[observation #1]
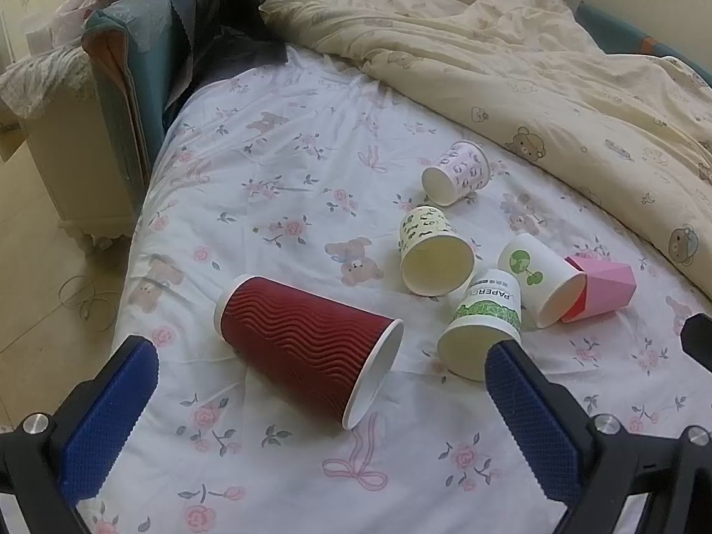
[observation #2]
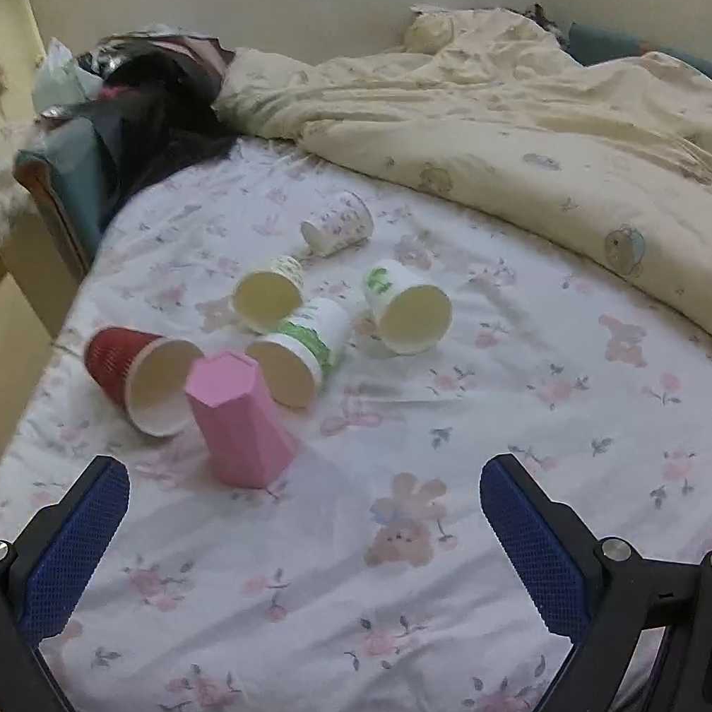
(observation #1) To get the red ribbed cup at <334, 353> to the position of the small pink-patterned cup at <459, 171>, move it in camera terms 156 mm to the right, 145 mm up and 204 mm forward.
